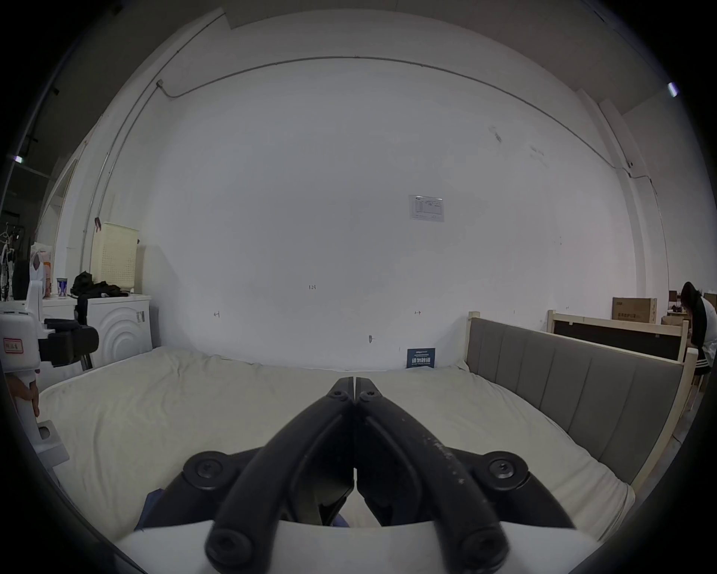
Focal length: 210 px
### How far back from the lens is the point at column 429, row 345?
121 centimeters

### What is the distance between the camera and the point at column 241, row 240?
117 centimeters

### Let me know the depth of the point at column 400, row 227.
122 centimeters

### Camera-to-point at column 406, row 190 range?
122 centimeters

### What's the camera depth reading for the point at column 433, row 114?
123 centimeters

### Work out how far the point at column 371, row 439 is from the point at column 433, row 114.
192 centimeters

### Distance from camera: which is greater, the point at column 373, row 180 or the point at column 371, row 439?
the point at column 373, row 180

